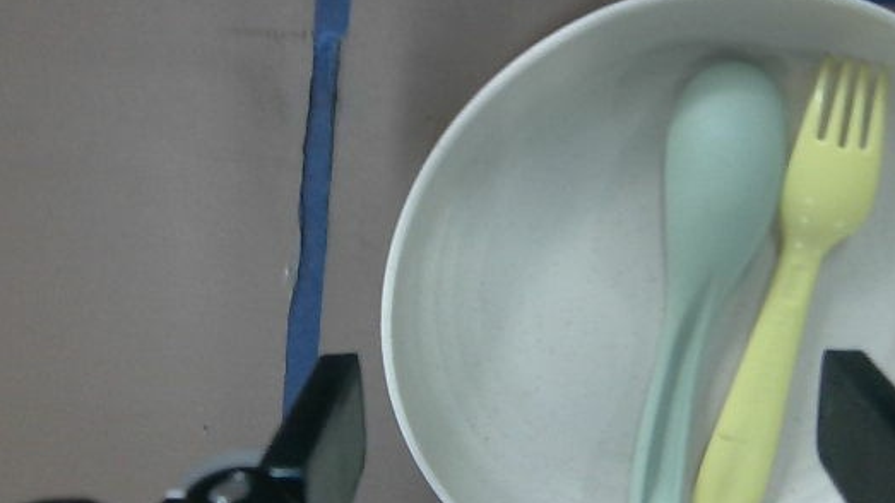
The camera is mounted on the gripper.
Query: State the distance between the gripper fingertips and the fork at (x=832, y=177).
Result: 0.108 m away.
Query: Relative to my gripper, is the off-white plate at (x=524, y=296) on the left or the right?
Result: Should be left.
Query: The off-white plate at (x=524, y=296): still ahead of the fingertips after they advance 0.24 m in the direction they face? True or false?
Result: False
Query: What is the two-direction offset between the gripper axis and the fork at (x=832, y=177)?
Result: The gripper should go 0.072 m to the right and 0.024 m up.
